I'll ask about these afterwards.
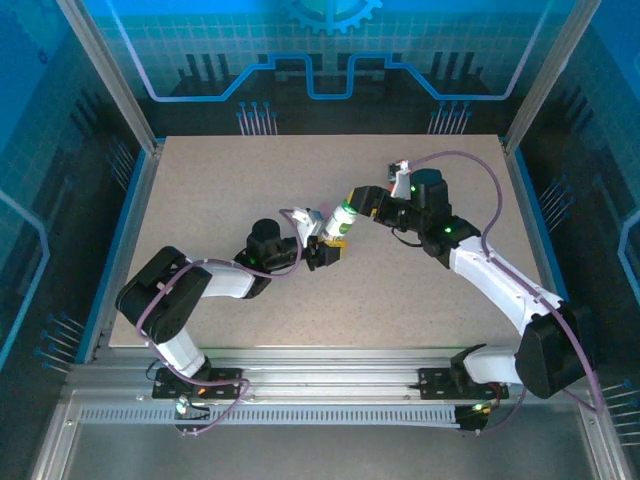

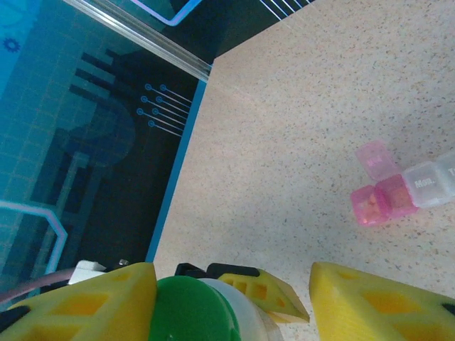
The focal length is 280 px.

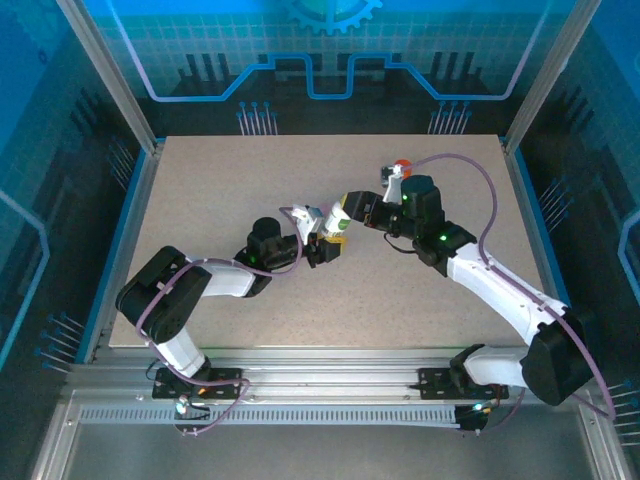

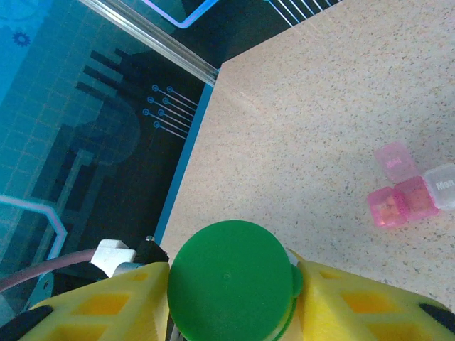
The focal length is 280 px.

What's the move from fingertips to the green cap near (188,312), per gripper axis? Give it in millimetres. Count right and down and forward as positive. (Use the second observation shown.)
[-14, +4, -11]
